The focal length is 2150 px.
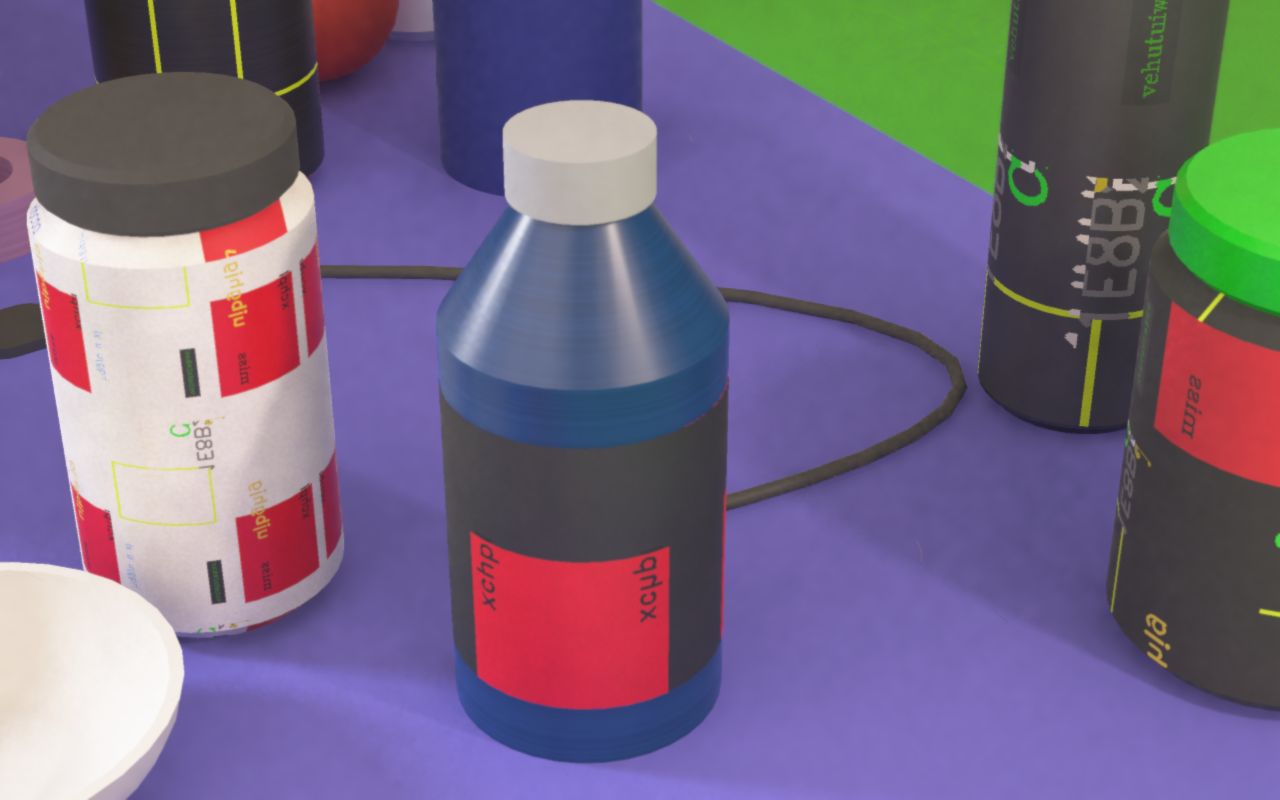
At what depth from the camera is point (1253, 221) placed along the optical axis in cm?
43.4

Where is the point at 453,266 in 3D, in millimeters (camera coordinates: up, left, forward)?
(41, 57, 661)

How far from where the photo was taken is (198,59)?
0.66 meters

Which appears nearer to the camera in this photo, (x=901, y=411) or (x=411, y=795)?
(x=411, y=795)

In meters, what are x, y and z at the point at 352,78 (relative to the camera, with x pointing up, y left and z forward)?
(0.118, 0.105, 0.790)

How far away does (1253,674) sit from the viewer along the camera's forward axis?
1.532 feet

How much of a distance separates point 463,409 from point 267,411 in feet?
0.20

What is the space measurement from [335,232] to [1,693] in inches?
9.53

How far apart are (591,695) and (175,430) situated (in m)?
0.11

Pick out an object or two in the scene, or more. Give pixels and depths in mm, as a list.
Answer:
- jar (188, 345): 455 mm

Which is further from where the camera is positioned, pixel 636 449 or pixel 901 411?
pixel 901 411

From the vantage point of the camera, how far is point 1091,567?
52.4 centimetres

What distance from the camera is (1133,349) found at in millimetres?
561

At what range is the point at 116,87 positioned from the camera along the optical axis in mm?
475

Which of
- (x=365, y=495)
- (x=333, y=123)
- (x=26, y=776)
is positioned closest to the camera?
(x=26, y=776)

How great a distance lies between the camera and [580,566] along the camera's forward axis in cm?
43.6

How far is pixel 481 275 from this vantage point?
0.43 m

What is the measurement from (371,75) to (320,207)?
0.11 m
